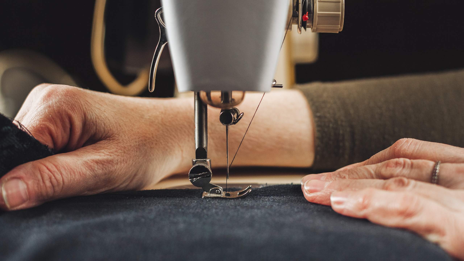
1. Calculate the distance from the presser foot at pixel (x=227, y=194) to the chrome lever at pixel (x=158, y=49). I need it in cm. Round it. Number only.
8
